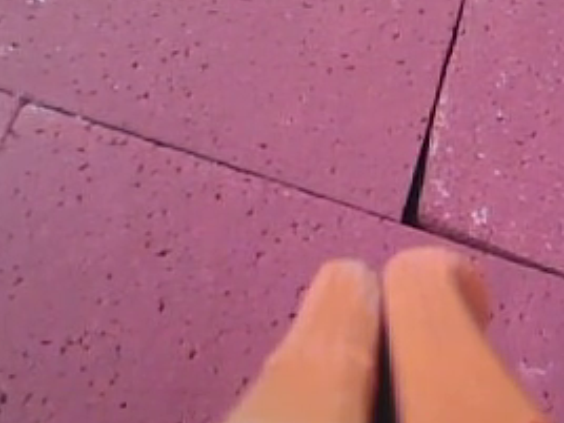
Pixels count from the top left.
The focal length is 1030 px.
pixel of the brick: 146,360
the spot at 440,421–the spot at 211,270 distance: 20.4 cm.
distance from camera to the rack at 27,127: Not in the image.
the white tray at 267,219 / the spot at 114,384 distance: No white tray visible.
